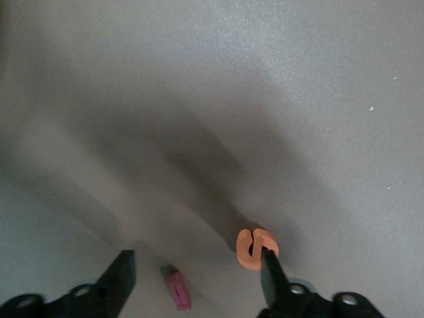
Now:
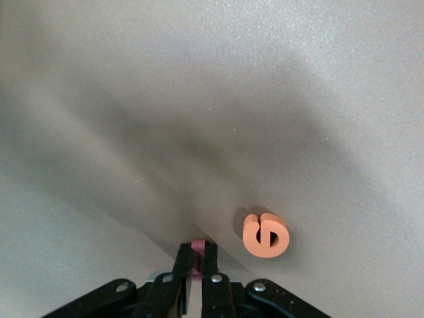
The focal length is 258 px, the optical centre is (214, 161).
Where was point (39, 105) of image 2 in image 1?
[35, 148]
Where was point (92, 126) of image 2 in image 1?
[85, 169]
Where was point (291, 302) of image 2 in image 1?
on the gripper
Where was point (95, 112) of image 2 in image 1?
[89, 157]
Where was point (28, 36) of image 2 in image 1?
[31, 88]
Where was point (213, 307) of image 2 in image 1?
on the gripper
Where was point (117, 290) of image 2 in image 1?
on the gripper
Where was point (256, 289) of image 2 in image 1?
on the gripper
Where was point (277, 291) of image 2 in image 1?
on the gripper
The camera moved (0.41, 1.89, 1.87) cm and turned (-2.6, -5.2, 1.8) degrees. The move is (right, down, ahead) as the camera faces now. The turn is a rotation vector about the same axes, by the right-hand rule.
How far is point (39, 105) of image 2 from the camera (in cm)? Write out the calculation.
Same point in image 1: (35, 148)
Lens distortion: small
Corrected for the turn = (35, 148) rotated by (2.6, 5.2, -1.8) degrees = (67, 142)
Shift in y = 142 − 105 = 37 px
Pixels from centre = 142 − 161 = -19 px
Depth = (focal length × move down − pixels from centre × move ahead) ÷ shift = (258 × 1.89 − (-19) × 1.87) ÷ 37 = (487.62 − (-35.53)) ÷ 37 = 523.15 ÷ 37 = 14.1 cm
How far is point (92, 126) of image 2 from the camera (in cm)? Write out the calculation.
Same point in image 1: (85, 169)
Lens distortion: small
Corrected for the turn = (85, 169) rotated by (2.6, 5.2, -1.8) degrees = (113, 161)
Shift in y = 161 − 126 = 35 px
Pixels from centre = 161 − 161 = 0 px
Depth = (focal length × move down − pixels from centre × move ahead) ÷ shift = (258 × 1.89 − 0 × 1.87) ÷ 35 = (487.62 − 0) ÷ 35 = 487.62 ÷ 35 = 13.9 cm
